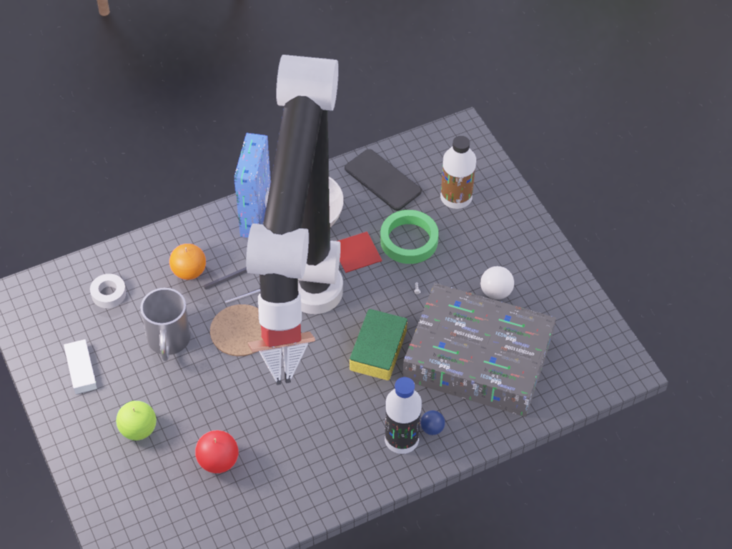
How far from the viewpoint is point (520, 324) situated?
7.988 ft

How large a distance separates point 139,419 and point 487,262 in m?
0.674

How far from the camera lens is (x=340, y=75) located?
12.849 feet

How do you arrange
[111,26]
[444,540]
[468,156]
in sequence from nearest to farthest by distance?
[468,156] → [444,540] → [111,26]

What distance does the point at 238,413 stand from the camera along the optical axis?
2.401 meters

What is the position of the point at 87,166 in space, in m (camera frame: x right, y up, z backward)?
(-0.704, 0.272, -3.724)

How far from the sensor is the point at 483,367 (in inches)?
93.94

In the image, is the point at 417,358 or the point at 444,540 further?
the point at 444,540

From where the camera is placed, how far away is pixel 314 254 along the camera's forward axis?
2.407 metres

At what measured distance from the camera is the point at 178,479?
2330mm

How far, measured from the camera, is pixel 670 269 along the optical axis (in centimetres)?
354.9

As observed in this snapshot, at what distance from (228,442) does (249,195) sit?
0.449 metres

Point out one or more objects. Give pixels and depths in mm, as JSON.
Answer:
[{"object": "box", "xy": [252, 182], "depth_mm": 2484}]

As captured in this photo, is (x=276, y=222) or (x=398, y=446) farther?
(x=398, y=446)

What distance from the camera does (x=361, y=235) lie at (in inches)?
102.93

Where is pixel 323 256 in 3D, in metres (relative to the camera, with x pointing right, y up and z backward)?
(-0.070, 0.030, -2.420)

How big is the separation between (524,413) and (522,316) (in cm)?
16.5

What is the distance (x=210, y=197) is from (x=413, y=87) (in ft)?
2.089
